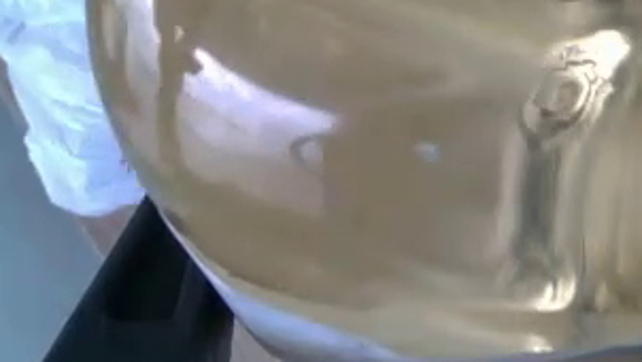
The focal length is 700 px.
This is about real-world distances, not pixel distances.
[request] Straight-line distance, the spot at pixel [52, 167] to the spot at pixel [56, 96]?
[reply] 2.0 inches.
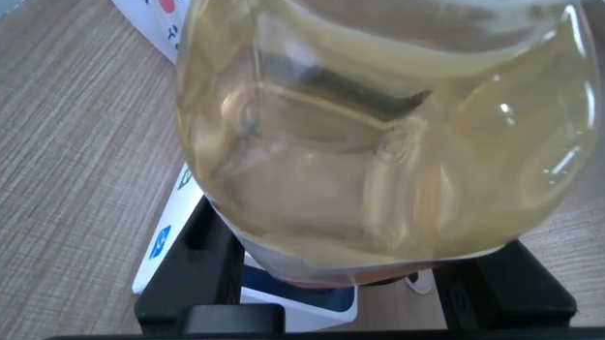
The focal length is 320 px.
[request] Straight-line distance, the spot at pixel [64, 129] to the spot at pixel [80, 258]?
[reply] 3.1 inches.
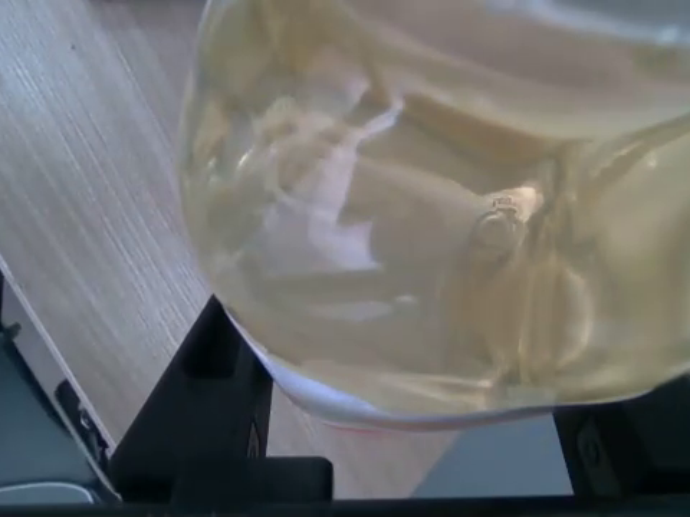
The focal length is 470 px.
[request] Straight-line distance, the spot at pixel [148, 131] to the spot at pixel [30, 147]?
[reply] 3.2 inches.
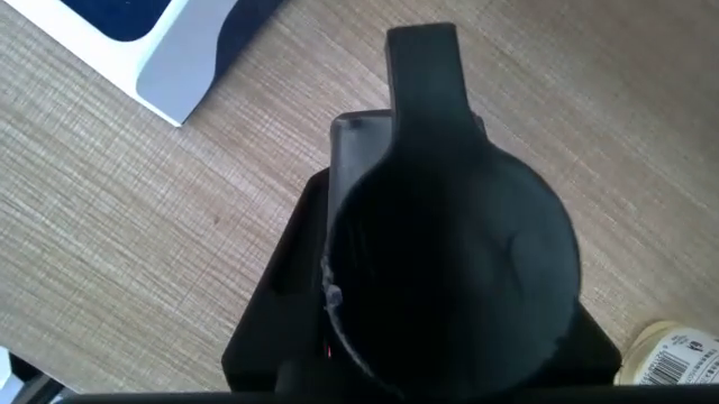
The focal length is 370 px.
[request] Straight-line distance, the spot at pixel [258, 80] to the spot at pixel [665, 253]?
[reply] 8.9 inches.
